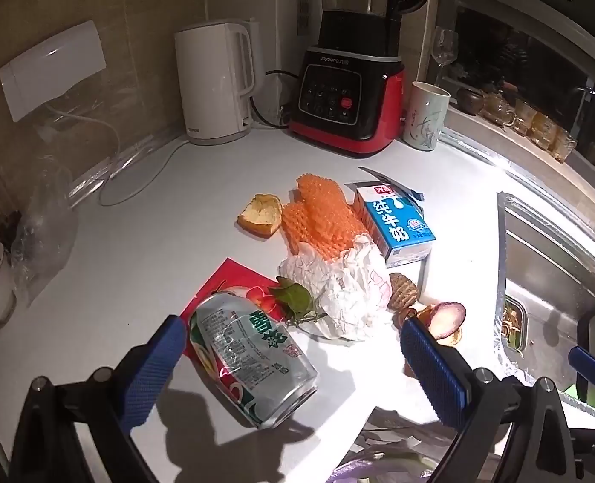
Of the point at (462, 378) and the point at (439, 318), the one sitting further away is the point at (439, 318).
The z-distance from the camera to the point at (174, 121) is 0.52m.
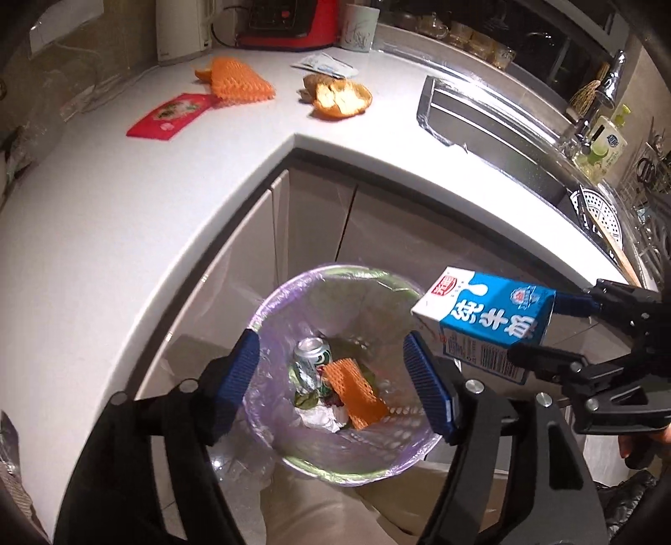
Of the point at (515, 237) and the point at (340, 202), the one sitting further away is the point at (340, 202).
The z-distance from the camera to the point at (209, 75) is 0.27m.
